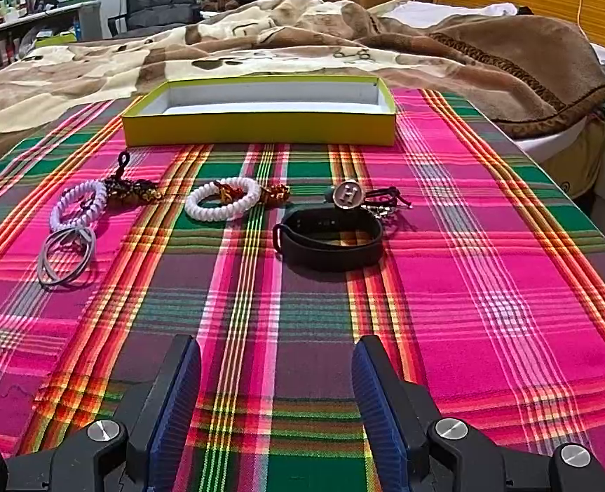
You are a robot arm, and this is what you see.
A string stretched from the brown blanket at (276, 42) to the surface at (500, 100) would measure 0.71 m.
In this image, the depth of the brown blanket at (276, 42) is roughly 1.19 m.
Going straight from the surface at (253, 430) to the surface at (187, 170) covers 0.26 m.
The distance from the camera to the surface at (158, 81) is 0.90 m.
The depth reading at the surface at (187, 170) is 0.37 m.
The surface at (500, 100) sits 0.77 m from the camera.
